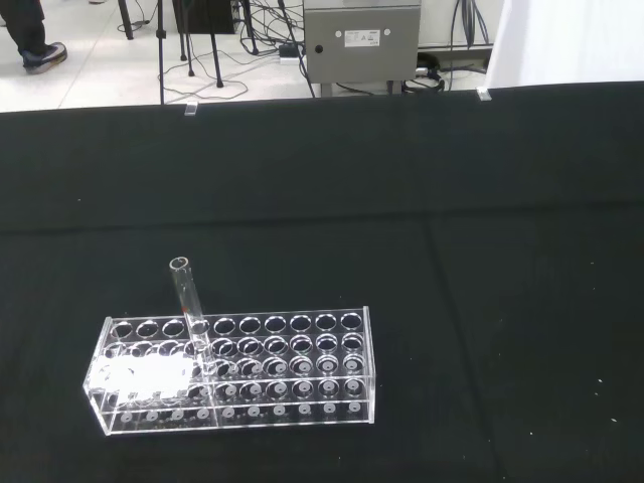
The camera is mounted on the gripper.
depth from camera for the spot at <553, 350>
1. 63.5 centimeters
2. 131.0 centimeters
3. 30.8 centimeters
1

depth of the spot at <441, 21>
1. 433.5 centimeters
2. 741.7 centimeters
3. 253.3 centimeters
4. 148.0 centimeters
3

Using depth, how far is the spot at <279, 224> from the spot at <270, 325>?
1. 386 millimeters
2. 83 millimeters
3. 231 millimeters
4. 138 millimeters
3

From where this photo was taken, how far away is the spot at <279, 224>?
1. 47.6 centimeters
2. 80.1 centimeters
2

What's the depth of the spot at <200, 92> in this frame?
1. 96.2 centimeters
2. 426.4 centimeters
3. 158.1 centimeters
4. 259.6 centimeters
4

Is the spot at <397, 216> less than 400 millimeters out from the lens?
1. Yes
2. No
2

